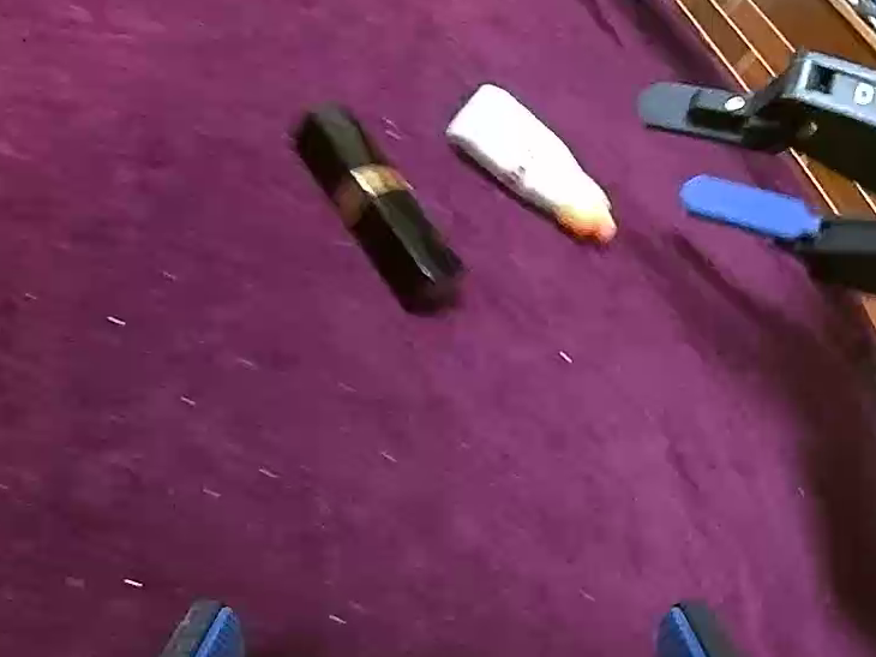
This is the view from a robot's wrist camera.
Quick question, how long is the small white tube at pixel (527, 161)?
About 7.5cm.

